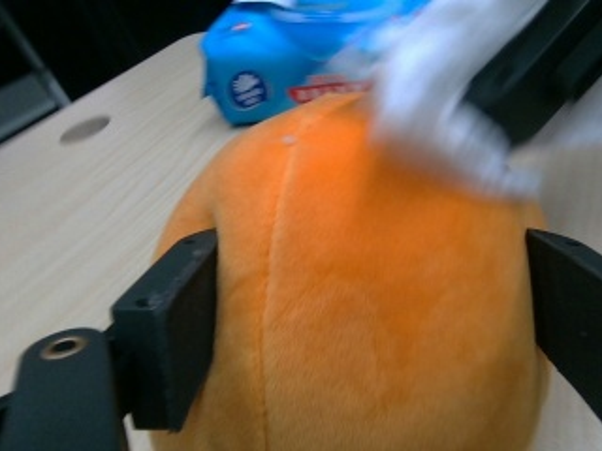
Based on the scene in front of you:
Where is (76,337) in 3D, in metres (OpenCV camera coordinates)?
(-0.034, 0.017, 0.066)

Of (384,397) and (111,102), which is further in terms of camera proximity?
(111,102)

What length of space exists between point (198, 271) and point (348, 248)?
1.11 inches

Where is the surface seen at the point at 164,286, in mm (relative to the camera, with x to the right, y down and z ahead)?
(-23, 10, 71)

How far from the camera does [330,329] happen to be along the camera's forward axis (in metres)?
0.075

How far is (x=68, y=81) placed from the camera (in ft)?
6.063

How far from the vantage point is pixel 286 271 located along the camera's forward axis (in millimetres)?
78

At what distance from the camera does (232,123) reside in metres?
0.337

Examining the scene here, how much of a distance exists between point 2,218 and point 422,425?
35.7 cm

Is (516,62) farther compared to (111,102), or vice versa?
(111,102)

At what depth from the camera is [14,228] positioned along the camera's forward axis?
31.4cm

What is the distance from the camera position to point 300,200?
82 mm

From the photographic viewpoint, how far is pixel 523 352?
7.9cm

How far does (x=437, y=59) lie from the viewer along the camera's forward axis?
2.82 inches

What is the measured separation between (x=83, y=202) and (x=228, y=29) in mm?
167

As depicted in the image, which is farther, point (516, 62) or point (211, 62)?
point (211, 62)

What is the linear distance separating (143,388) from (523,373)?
2.82 inches

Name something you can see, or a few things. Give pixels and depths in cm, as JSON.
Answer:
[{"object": "wipe", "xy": [448, 93], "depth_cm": 7.5}, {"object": "ball", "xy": [354, 282], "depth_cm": 7.6}]
